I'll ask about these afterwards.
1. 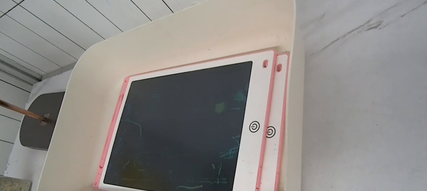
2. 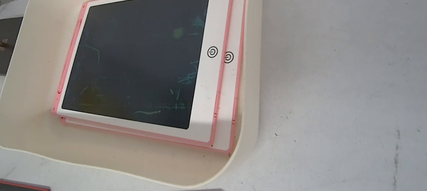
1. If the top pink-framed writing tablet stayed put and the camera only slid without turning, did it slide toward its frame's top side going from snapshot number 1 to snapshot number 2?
No.
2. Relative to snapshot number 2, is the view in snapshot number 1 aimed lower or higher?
Higher.
